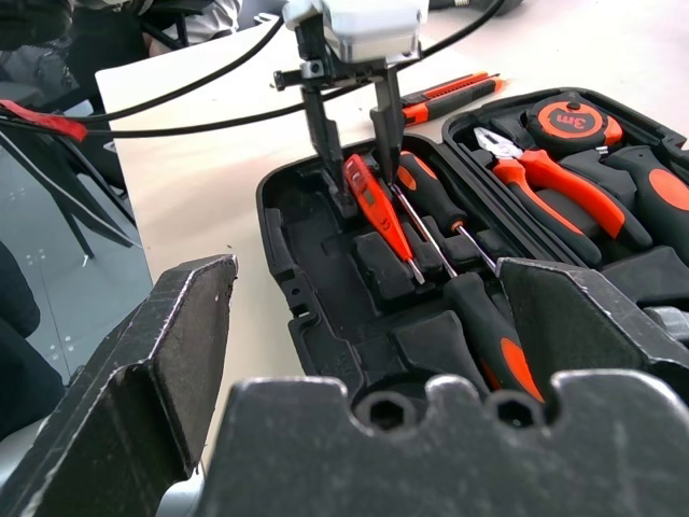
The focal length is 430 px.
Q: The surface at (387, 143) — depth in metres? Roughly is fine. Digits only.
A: 0.28
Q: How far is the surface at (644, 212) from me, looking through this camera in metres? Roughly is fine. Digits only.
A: 0.25
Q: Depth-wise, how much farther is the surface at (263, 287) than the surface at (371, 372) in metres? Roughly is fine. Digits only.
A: 0.07
